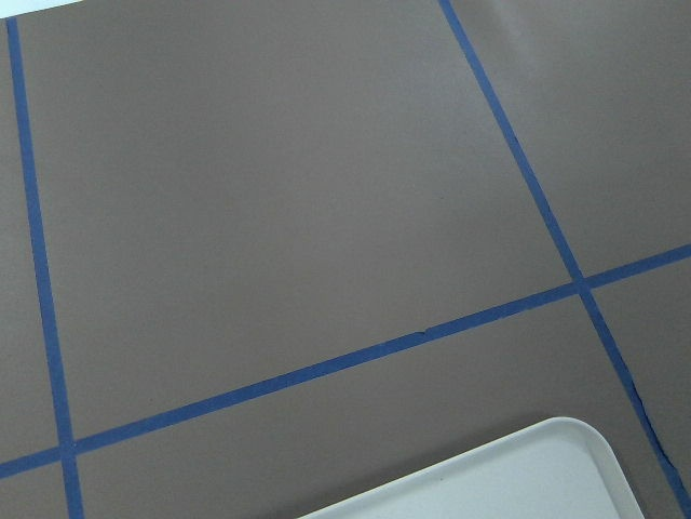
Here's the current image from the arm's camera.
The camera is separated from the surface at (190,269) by 39 centimetres.
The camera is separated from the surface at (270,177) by 42 centimetres.
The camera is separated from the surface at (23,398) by 36 centimetres.
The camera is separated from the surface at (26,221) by 40 centimetres.
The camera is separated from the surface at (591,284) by 40 centimetres.
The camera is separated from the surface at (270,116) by 44 centimetres.
